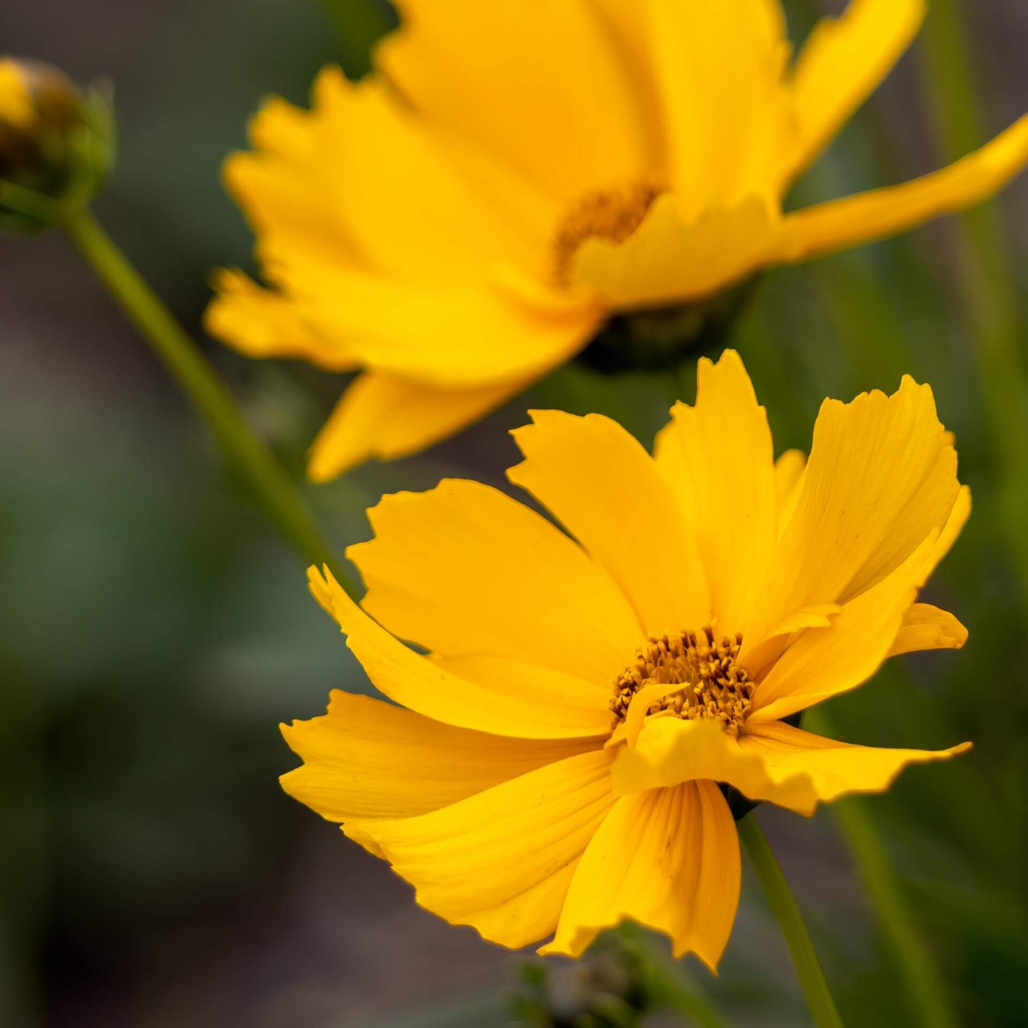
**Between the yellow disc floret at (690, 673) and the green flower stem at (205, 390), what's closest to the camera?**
the yellow disc floret

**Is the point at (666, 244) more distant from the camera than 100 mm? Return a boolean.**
true

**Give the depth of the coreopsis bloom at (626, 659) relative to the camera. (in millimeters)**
148 mm

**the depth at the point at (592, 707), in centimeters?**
14.5 cm

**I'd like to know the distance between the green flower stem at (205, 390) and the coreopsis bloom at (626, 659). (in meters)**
0.060 m

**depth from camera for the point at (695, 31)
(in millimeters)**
196 mm

